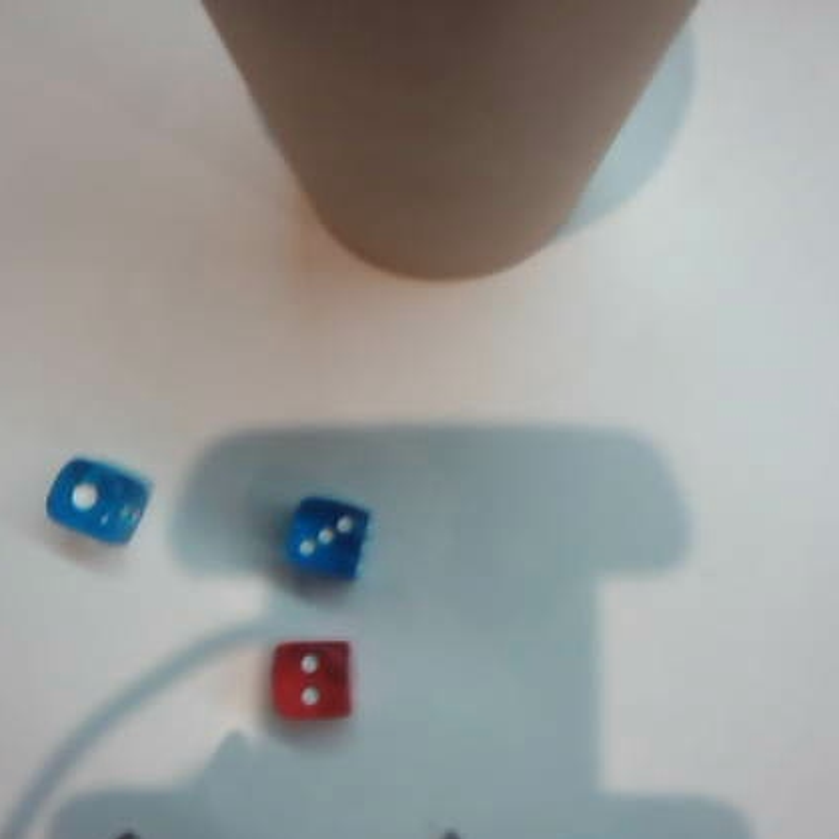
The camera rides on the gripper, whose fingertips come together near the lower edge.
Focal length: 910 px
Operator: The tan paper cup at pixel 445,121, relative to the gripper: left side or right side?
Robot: The side of the gripper that the tan paper cup at pixel 445,121 is on is the right.
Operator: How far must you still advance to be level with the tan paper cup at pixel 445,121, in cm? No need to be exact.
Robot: Depth-wise, along the approach, the tan paper cup at pixel 445,121 lies in front of the fingers by 5 cm.
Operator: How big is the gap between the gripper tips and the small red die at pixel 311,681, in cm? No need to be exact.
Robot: Right now, the small red die at pixel 311,681 is 5 cm from the gripper tips.
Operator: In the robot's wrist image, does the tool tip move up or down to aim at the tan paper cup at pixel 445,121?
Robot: For pointing at the tan paper cup at pixel 445,121, the required shift in the wrist image is up.
